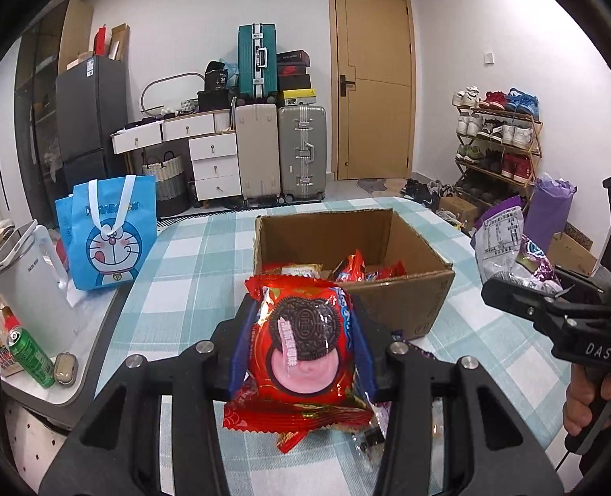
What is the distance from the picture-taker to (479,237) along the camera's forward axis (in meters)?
0.183

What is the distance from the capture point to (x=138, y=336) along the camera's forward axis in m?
0.304

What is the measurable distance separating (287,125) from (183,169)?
1048 millimetres

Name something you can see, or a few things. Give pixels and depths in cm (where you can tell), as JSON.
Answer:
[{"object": "blue cartoon bag", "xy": [107, 235], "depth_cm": 47.7}, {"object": "white kettle", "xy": [31, 291]}, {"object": "purple bag", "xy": [504, 243], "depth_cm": 15.2}, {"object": "shoe rack", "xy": [497, 144]}, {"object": "green can", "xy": [29, 356]}, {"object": "open cardboard box", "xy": [405, 303], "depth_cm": 26.0}]

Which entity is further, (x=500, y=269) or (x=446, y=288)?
(x=446, y=288)

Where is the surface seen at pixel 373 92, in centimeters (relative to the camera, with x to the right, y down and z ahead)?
(78.8, -176.5, 230.9)

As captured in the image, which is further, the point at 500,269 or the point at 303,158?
the point at 303,158

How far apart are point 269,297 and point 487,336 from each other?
0.360 metres

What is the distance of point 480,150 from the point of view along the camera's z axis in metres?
1.596

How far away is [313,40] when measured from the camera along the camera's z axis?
189.1 cm

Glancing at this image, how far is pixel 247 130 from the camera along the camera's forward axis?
178.8 cm

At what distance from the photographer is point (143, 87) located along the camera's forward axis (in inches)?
65.10

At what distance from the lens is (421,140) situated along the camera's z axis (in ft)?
8.800

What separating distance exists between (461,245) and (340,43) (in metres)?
2.637

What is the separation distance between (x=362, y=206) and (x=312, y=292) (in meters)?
0.654

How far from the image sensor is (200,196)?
80.20 inches

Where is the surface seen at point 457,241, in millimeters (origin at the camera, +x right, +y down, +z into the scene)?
(371, -11, 517)

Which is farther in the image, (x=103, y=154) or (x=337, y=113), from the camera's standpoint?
(x=337, y=113)
